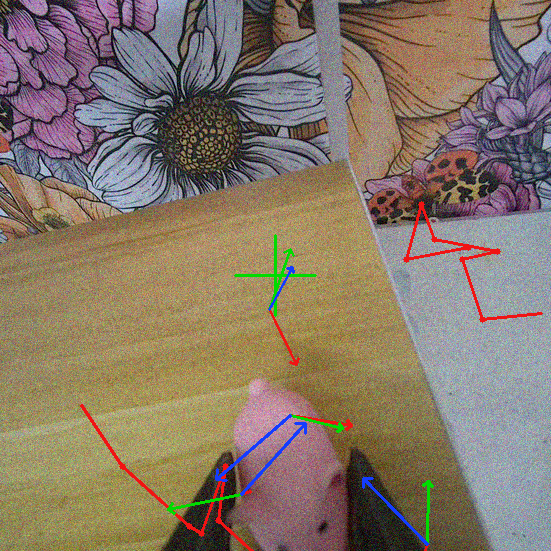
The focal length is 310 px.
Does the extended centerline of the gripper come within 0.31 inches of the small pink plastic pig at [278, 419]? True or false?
false
